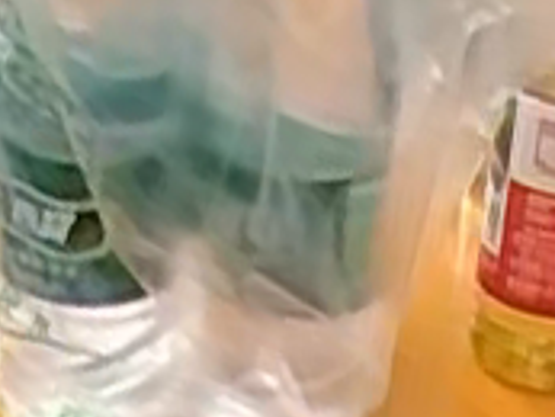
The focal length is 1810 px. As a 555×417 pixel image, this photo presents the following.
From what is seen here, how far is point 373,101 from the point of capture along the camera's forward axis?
0.572 metres

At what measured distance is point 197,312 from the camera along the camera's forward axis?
0.615m

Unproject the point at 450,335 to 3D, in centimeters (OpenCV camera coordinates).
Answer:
(6.9, 5.0, 71.5)

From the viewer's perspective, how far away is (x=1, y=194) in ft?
1.990

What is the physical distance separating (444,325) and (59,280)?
0.593 ft

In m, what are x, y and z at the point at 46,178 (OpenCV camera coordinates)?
(-0.074, -0.010, 0.585)

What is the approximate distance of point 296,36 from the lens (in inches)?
21.87

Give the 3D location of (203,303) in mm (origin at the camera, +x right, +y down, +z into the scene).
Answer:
(-25, 32, 611)

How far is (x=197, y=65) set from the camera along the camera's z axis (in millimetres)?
573

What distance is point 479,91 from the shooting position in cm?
58.5

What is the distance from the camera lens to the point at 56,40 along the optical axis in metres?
0.554

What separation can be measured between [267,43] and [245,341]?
0.115 meters

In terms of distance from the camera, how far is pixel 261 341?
606mm

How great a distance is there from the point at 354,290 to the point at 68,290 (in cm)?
9.6

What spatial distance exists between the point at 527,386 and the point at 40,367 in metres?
0.197

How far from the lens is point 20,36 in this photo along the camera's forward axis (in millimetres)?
572

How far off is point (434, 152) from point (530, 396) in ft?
0.433

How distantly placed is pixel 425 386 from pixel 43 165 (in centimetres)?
19.6

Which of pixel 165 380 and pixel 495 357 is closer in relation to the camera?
pixel 165 380
